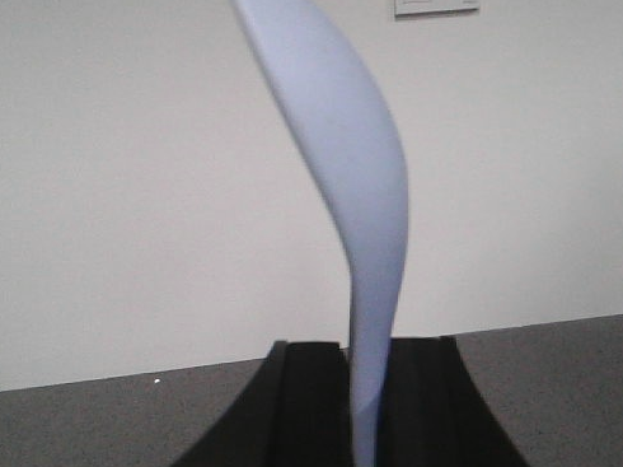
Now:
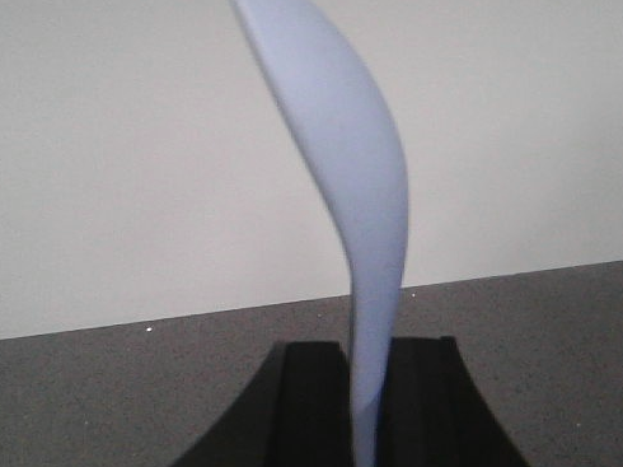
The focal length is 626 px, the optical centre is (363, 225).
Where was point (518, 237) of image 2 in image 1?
[525, 289]
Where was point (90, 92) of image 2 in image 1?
[107, 147]
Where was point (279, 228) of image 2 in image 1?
[287, 279]
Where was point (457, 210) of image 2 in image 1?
[464, 262]
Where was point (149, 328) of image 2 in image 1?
[157, 380]
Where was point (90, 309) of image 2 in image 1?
[99, 360]
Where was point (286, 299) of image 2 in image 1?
hidden
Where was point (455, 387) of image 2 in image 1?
on the gripper
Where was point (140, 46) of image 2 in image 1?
[156, 104]
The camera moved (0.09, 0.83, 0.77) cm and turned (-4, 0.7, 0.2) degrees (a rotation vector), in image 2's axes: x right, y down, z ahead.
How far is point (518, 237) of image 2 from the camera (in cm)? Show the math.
Same point in image 1: (525, 289)
Lens distortion: small
With the camera's turn undone = (525, 289) rotated by (4, -0.7, -0.2) degrees = (516, 244)
Shift in y = 244 - 237 = 7 px, too small to triangulate
Estimated depth ≈ 73.3 cm
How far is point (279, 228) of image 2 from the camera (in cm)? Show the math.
Same point in image 1: (287, 279)
Lens distortion: small
With the camera's turn undone = (287, 279) rotated by (4, -0.7, -0.2) degrees = (280, 235)
Shift in y = 235 - 228 = 7 px, too small to triangulate
Estimated depth ≈ 68.1 cm
